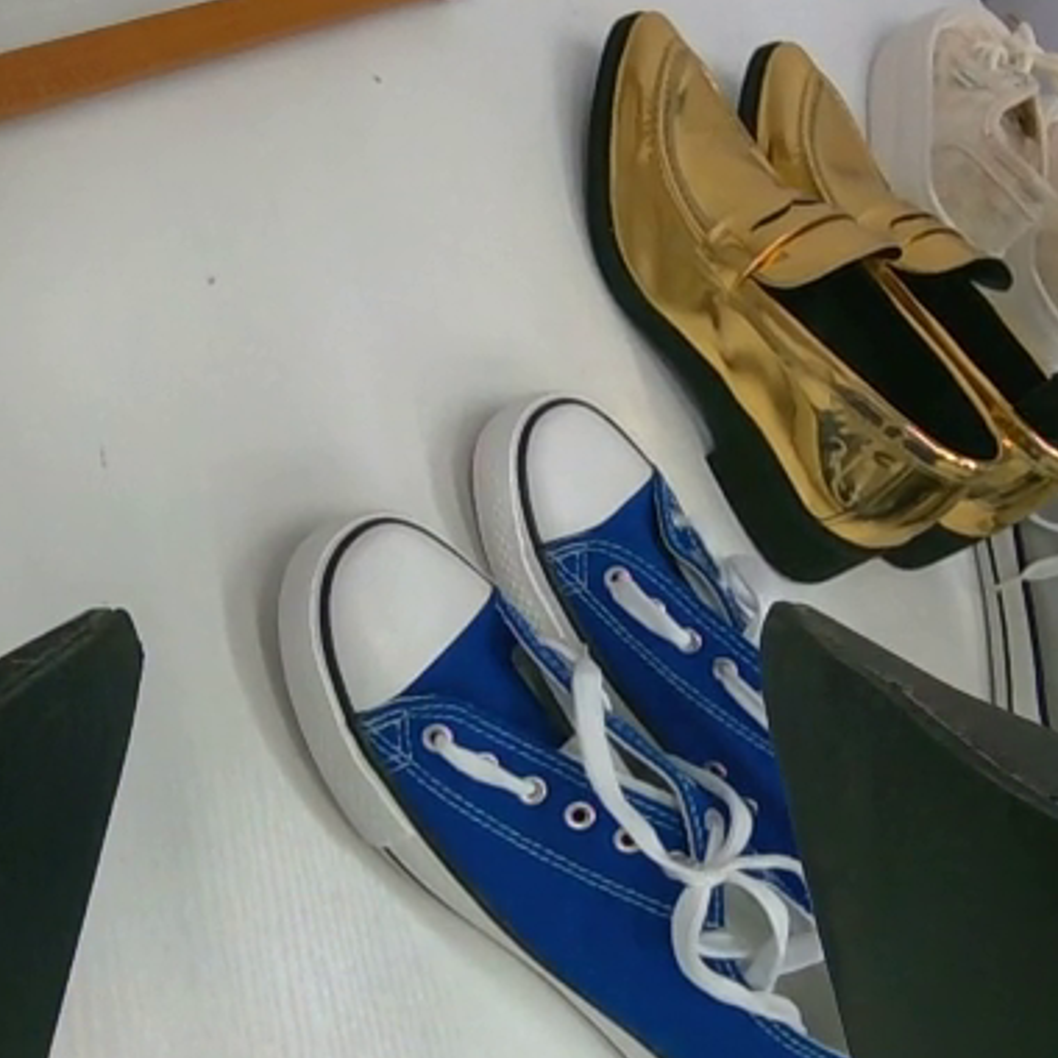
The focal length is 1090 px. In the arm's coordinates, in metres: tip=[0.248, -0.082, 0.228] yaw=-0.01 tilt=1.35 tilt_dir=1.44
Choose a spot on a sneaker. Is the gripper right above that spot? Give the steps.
Sneaker: pixel (599, 856)
Going straight down, the gripper lands at: (96, 836)
Gap right in the image ≈ 0.142 m
Gap up in the image ≈ -0.002 m
Image right, in the arm's axes = (cos(yaw), sin(yaw)) = (cos(-0.01), sin(-0.01)) = (1.000, -0.010)
Image up, in the arm's axes = (-sin(yaw), cos(yaw)) = (0.010, 1.000)
Move = gap right * image right + gap up * image up = 0.142 * (1.000, -0.010) + (-0.002) * (0.010, 1.000) = (0.142, -0.003) m
Goal = tip + move = (0.248, -0.082) + (0.142, -0.003) = (0.390, -0.085) m
Length of the move = sqrt(0.142^2 + (-0.003)^2) = 0.142 m
Lined up (within 0.02 m)? 0.142 >= 0.02, so no
